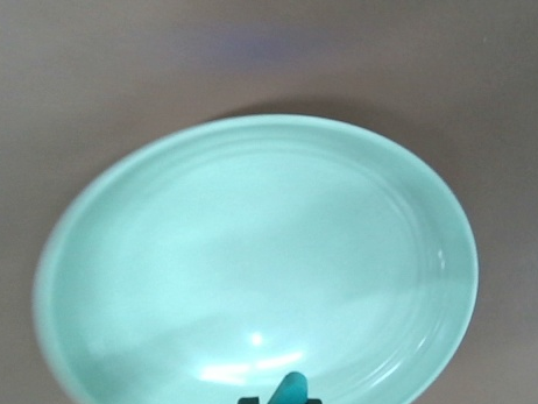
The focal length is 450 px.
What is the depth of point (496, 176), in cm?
21.3
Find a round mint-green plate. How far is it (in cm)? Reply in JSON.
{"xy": [253, 249], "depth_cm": 20.9}
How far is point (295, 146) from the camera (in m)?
0.18
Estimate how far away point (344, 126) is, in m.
0.16
